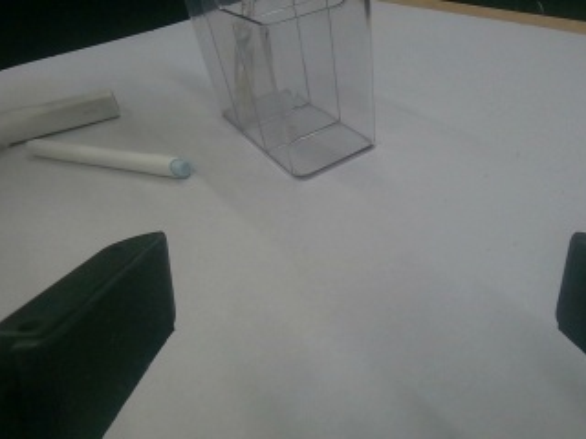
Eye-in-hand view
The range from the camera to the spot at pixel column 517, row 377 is five inches.
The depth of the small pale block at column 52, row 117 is thirteen inches.
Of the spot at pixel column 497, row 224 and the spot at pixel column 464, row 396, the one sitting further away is the spot at pixel column 497, row 224.
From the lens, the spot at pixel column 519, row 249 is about seven inches away.
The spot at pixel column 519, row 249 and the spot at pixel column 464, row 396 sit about three inches from each other.
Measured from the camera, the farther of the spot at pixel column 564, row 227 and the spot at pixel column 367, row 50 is the spot at pixel column 367, row 50.
